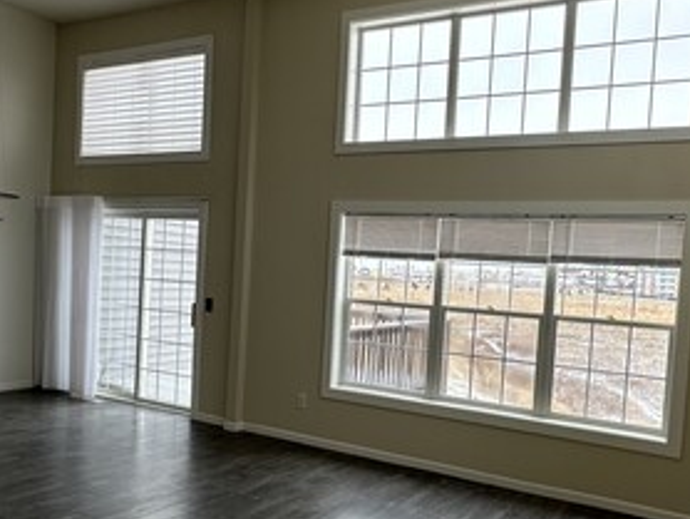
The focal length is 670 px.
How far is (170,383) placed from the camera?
21.1 feet

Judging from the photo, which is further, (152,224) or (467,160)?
(152,224)

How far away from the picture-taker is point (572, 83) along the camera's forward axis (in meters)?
4.23

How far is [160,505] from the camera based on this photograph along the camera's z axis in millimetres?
3843

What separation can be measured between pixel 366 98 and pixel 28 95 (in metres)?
3.71

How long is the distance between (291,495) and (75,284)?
3.73m

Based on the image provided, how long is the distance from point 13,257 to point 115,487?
3663 mm

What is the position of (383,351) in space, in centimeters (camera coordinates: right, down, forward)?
(32, 72, 502)

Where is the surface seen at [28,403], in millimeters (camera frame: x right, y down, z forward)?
(-2852, 1362, 6435)

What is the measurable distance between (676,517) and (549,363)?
1.18 metres

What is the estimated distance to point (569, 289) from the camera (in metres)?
4.15

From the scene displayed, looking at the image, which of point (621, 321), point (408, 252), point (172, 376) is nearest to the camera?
point (621, 321)

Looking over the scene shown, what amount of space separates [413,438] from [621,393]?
1.53m

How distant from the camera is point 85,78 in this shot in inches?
279

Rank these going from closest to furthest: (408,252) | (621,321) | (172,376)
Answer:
(621,321) → (408,252) → (172,376)

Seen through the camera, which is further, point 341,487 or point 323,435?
point 323,435

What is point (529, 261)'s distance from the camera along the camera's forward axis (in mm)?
4326

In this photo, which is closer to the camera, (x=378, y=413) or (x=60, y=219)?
(x=378, y=413)

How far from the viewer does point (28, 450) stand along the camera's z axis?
16.1 ft

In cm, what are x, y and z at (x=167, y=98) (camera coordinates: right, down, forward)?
(-156, -143, 645)

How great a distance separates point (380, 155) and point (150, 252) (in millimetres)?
2762

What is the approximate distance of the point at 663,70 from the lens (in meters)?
3.90

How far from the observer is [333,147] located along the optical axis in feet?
17.3
